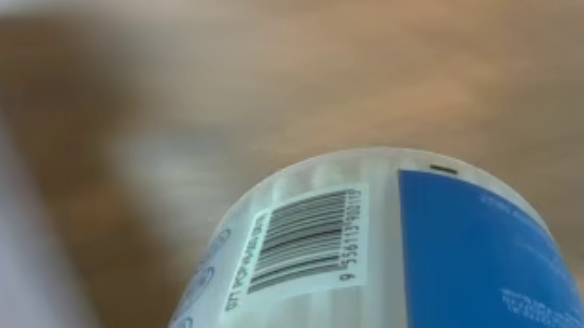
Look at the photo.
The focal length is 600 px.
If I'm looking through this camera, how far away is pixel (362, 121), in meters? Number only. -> 0.213
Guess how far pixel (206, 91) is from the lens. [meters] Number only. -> 0.226
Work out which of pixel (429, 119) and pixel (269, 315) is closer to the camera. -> pixel (269, 315)
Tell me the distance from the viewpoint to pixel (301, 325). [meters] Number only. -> 0.073
